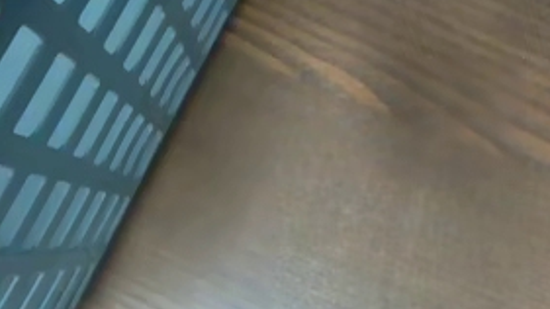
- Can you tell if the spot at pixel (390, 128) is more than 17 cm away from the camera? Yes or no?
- yes
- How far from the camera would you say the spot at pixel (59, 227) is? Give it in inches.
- about 11.5 in
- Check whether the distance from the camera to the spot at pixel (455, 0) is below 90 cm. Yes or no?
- yes
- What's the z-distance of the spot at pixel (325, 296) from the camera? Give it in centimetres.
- about 36.1 cm
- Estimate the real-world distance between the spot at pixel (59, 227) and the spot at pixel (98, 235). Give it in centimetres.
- about 5.6 cm
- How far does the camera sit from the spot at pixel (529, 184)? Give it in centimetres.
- about 36.0 cm
